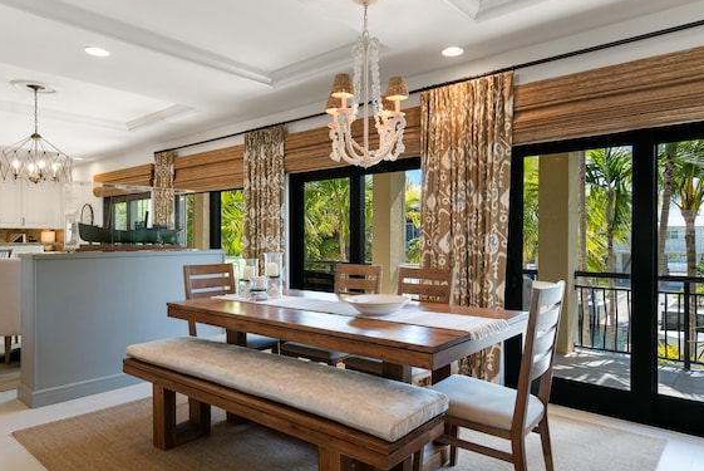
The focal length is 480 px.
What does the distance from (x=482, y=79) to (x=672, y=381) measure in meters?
2.47

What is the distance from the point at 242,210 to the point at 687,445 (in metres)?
4.97

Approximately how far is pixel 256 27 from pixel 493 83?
68.9 inches

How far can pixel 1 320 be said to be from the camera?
413cm

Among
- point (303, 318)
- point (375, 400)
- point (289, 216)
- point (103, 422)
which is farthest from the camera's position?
point (289, 216)

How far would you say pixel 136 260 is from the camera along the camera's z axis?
4053 millimetres

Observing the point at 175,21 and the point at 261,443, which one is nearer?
the point at 261,443

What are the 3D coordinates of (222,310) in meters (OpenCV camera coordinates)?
(-0.69, 0.40, 2.57)

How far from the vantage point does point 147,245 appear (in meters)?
4.31

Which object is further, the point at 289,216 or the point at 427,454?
the point at 289,216

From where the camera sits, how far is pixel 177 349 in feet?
8.96

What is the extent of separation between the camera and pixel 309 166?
494 cm

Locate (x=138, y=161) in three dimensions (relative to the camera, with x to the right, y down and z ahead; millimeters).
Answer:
(-3289, -1142, 7529)

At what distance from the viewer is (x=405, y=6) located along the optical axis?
285cm

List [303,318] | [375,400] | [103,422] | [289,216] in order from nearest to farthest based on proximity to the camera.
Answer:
[375,400]
[303,318]
[103,422]
[289,216]

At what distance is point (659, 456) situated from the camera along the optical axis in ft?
8.41

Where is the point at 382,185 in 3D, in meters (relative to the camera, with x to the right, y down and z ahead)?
(0.30, -0.50, 4.79)

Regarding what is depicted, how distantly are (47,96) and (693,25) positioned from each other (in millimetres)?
5776

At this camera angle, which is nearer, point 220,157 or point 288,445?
point 288,445

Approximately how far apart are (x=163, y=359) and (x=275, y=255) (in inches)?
35.5

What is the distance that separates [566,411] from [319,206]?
3106 mm

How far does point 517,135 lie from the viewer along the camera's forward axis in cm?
343

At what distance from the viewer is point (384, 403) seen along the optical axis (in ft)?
6.05
